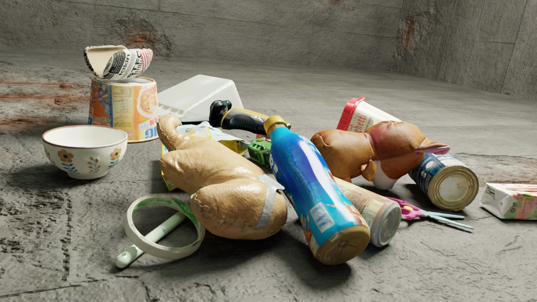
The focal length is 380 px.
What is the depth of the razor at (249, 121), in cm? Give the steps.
Edge pixels: (209, 110), (290, 127)
True span across the line of sight ≈ 16.7 cm
Span in pixels = √((290 - 209)² + (127 - 110)²) = 83 px
Depth = focal length × true span / span in pixels = 380 × 16.7 / 83 = 76.5 cm
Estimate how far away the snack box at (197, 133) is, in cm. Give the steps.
Edge pixels: (208, 127), (166, 185)
True span across the line of sight ≈ 11.4 cm
Span in pixels = √((208 - 166)² + (185 - 127)²) = 72 px
Depth = focal length × true span / span in pixels = 380 × 11.4 / 72 = 60.2 cm
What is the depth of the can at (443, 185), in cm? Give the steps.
Edge pixels: (425, 154), (472, 201)
True span across the line of sight ≈ 10.7 cm
Span in pixels = √((472 - 425)² + (201 - 154)²) = 66 px
Depth = focal length × true span / span in pixels = 380 × 10.7 / 66 = 61.6 cm
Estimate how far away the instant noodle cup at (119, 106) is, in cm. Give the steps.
Edge pixels: (88, 109), (158, 109)
True span across the line of sight ≈ 14.2 cm
Span in pixels = 158 - 88 = 70 px
Depth = focal length × true span / span in pixels = 380 × 14.2 / 70 = 77.1 cm
